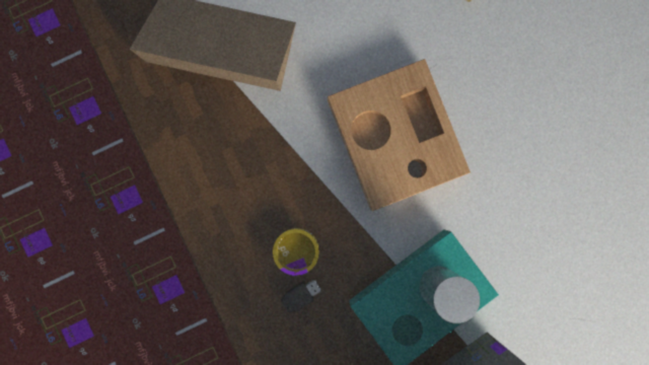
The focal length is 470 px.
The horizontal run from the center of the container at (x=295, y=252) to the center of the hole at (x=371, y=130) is 10.2 cm.
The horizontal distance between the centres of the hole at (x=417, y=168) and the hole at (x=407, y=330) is 11.2 cm.
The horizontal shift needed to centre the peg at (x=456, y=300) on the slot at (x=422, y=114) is 12.1 cm.
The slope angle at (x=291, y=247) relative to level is 0°.
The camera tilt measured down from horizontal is 88°.
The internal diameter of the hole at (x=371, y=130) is 2.8 cm.
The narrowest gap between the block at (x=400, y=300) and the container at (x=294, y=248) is 3.7 cm.
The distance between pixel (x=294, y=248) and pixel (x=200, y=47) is 15.8 cm.
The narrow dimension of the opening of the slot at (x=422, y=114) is 1.9 cm.
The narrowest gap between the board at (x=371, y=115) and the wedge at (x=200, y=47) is 3.5 cm.
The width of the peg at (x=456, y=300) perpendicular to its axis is 2.7 cm.
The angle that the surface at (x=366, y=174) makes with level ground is 1°.
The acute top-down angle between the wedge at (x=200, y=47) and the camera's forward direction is 78°.
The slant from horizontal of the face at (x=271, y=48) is 30°.
